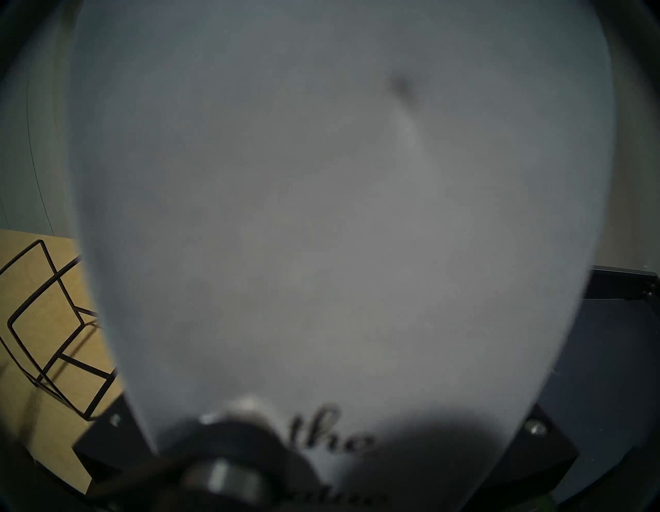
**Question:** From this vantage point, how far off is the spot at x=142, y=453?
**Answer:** ~5.0 centimeters.

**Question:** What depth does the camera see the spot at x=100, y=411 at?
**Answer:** ~20.4 centimeters.

